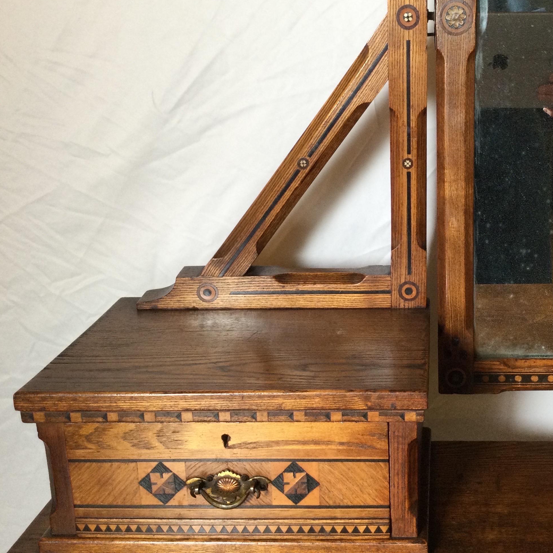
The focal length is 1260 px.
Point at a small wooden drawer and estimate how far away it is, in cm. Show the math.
Pixel: (237, 433)
Endpoints: (42, 438), (423, 430)
Apparent size = √((423 − 42)² + (438 − 430)²) = 381 px
Actual size ≈ 27.0 cm
Depth = focal length × actual size / apparent size = 1260 × 27.0 / 381 = 89.3 cm
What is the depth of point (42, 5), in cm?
101.5
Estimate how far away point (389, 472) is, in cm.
89.1
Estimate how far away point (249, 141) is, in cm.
103.9
